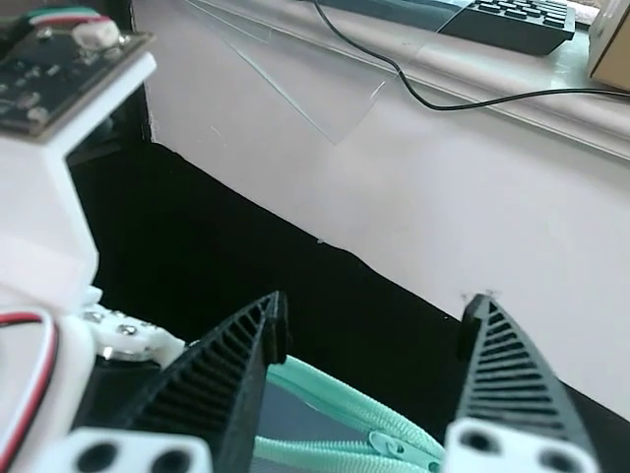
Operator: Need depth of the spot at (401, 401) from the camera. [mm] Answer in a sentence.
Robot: In this image, the depth of the spot at (401, 401) is roughly 429 mm.
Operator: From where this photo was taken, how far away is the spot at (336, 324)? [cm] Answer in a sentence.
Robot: The spot at (336, 324) is at a depth of 48.9 cm.
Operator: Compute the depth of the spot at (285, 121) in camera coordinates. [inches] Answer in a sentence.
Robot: The estimated depth of the spot at (285, 121) from the camera is 20.6 in.
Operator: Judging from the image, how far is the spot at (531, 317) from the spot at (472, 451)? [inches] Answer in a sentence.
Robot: Measured point to point, the spot at (531, 317) and the spot at (472, 451) are 16.2 in apart.
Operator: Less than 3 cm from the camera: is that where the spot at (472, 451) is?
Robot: Nope
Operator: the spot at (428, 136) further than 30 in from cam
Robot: Nope
